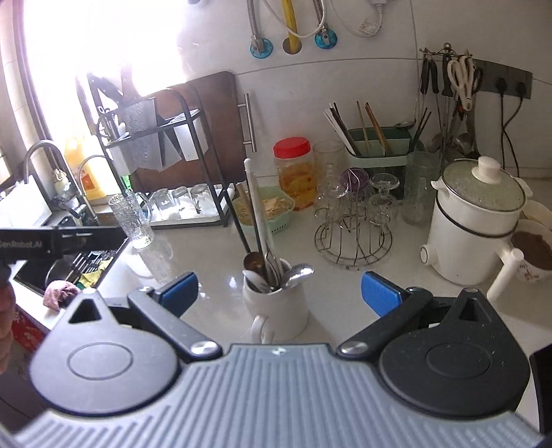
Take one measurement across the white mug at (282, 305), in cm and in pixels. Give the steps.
Real span ≈ 8.4 cm
Endpoints: (248, 311), (306, 302)
Span in pixels = √((306 - 248)² + (311 - 302)²) = 59 px
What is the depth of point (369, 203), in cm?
51.1
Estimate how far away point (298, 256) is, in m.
0.532
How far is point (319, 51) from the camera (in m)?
0.518
